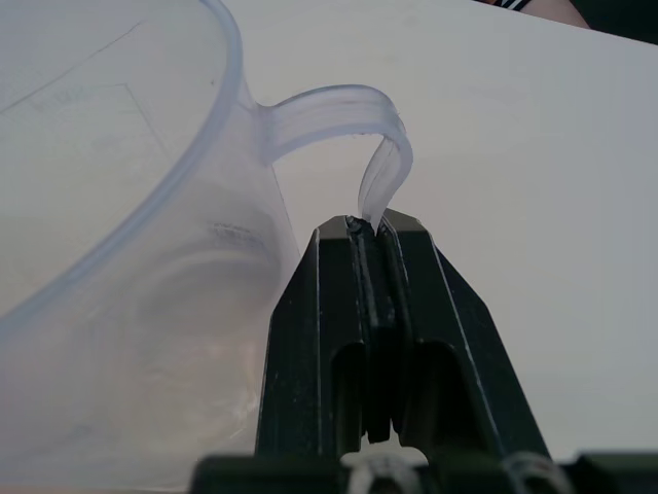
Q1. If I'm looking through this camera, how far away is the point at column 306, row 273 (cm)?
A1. I'd estimate 6.7 centimeters.

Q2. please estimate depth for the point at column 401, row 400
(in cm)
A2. Close to 6.5 centimeters.

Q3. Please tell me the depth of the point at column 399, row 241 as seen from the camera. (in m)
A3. 0.070 meters or so.

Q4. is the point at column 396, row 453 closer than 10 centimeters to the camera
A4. Yes.

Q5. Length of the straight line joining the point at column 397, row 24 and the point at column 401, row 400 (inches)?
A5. Roughly 9.1 inches in a straight line.

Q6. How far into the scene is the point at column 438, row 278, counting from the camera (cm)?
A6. It's roughly 6.5 centimeters from the lens.

